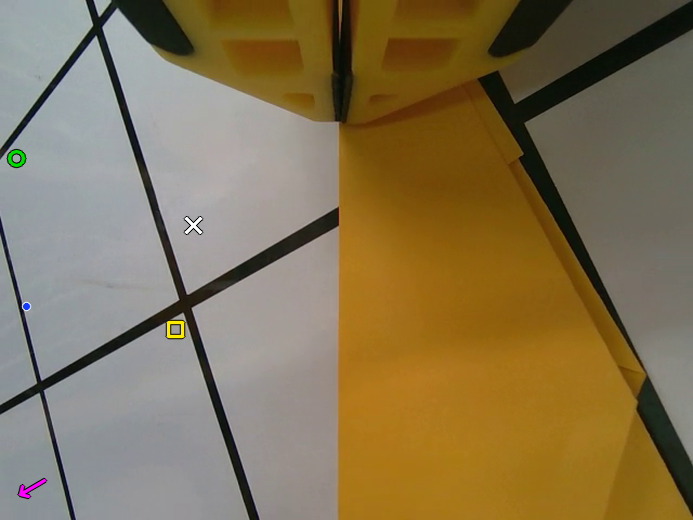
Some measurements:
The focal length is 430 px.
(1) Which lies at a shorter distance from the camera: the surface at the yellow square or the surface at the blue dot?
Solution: the surface at the yellow square
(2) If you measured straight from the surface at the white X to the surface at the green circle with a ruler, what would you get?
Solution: 112 mm
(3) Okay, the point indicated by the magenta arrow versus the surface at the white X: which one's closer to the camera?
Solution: the surface at the white X
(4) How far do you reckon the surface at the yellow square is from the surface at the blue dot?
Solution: 96 mm
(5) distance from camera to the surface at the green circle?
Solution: 176 mm
